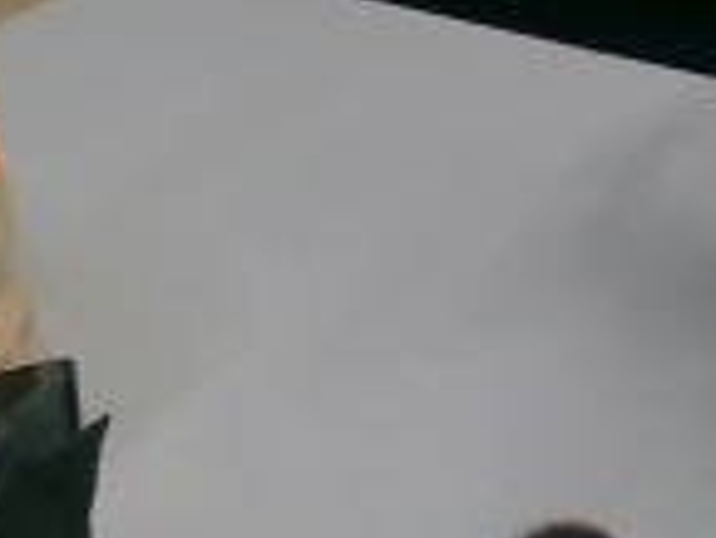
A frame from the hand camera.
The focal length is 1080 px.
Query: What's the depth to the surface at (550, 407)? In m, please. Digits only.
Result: 0.309
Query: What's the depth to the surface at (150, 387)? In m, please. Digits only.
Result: 0.307
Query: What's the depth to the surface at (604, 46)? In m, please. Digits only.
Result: 0.592
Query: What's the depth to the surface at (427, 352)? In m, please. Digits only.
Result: 0.326
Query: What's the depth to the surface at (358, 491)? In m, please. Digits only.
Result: 0.276
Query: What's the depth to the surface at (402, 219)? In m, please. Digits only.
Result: 0.391
